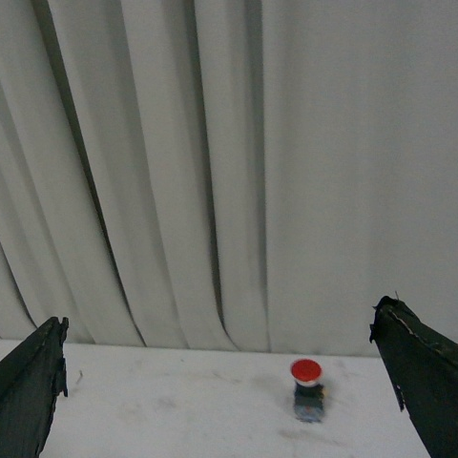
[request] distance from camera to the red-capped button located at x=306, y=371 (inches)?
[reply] The depth is 18.9 in.
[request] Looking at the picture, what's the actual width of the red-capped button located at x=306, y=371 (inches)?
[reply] Somewhere near 1.5 in.
